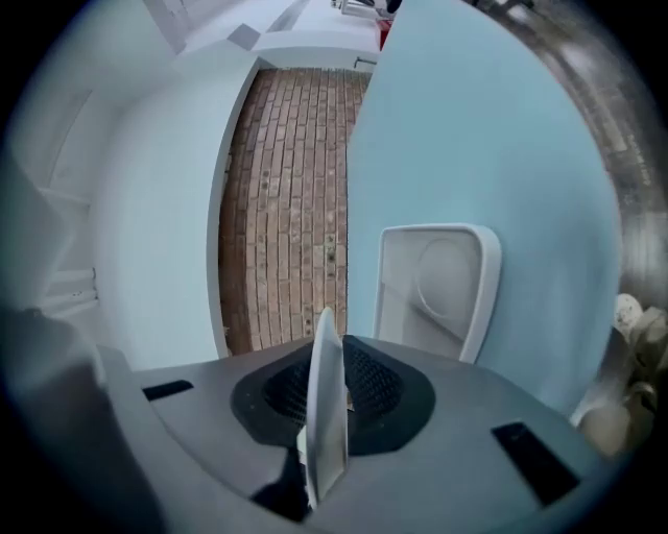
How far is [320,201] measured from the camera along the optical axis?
81.6cm

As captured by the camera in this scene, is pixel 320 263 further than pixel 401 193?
Yes

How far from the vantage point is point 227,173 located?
0.745 m

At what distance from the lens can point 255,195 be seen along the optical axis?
2.543ft

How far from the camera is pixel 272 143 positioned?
30.23 inches

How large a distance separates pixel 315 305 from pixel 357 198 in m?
0.578

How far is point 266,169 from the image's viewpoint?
774 mm

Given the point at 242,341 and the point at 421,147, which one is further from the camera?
the point at 242,341

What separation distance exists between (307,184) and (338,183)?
6.83 inches

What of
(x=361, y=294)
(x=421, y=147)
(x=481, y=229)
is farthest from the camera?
(x=361, y=294)

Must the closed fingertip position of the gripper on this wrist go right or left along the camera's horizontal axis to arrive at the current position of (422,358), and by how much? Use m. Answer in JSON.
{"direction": "right", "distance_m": 0.055}

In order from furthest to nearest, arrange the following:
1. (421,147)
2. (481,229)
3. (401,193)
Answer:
(401,193) > (421,147) > (481,229)

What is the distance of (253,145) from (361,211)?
2.652ft

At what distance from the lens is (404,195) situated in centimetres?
28.8

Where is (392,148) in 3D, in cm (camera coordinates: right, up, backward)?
(13.5, 27.5, -31.1)

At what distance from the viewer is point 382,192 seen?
1.284ft

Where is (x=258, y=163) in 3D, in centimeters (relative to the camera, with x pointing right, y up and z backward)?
(-44.8, 58.8, -76.6)

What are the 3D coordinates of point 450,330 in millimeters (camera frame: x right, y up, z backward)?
(132, -75, -151)

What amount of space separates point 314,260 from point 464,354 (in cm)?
75.3

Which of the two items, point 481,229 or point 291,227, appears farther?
point 291,227

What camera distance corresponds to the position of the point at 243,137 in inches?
29.17

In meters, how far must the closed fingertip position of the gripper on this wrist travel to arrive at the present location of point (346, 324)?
0.817

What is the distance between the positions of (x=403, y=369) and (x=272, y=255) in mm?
830

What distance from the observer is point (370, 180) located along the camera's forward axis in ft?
1.559

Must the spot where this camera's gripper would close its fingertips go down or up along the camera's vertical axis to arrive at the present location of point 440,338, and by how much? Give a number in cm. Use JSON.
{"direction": "down", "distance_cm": 3.9}

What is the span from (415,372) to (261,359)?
0.080 m

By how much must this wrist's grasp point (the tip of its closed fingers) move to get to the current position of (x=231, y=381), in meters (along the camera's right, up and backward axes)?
(-0.039, 0.002, 0.054)
